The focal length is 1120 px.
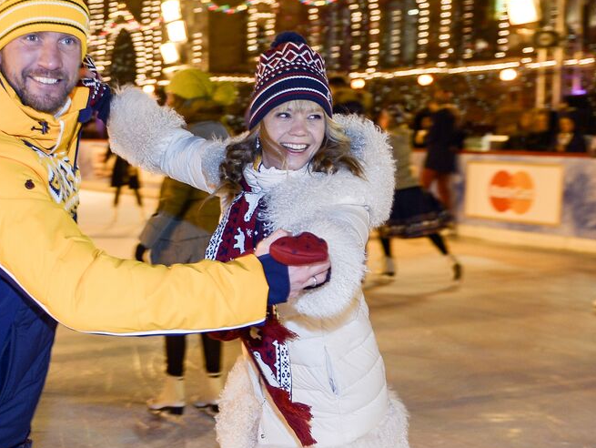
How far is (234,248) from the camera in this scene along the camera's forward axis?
2.47m

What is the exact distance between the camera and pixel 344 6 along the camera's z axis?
25.7 meters

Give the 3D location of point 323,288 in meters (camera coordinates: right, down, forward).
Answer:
(0.05, 0.12, 2.12)

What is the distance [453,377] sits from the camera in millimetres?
5853

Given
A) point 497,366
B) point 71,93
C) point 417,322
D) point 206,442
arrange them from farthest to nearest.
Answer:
point 417,322
point 497,366
point 206,442
point 71,93

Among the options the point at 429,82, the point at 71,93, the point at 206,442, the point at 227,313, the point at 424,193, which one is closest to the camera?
the point at 227,313

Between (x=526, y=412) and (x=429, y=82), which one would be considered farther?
(x=429, y=82)

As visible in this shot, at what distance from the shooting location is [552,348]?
21.7ft

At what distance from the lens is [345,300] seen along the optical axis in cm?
214

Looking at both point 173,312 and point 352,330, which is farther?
point 352,330

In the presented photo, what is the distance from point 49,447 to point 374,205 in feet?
8.78

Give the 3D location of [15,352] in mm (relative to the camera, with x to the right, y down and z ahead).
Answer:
(-546, 248, 2145)

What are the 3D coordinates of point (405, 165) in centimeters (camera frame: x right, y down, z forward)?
(83, -45, 881)

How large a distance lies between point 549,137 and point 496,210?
1356 mm

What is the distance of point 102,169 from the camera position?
776 inches

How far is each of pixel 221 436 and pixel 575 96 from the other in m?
15.7

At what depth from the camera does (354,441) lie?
2521mm

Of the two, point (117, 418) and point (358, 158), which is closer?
point (358, 158)

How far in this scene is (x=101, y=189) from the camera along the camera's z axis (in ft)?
67.1

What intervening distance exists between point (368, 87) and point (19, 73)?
22554 millimetres

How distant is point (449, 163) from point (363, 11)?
44.9 feet

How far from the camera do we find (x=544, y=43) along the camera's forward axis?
14998 millimetres

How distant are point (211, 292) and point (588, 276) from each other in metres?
8.16
